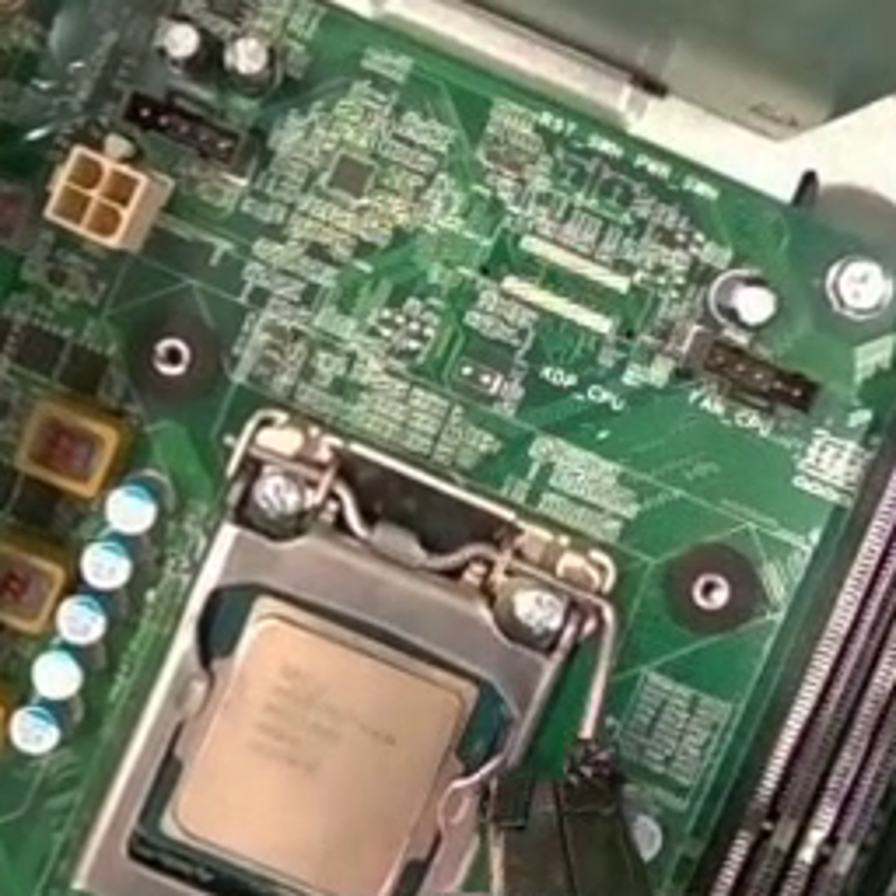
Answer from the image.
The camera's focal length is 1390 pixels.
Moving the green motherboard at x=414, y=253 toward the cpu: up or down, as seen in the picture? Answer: down
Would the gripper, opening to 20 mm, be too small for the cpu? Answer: yes
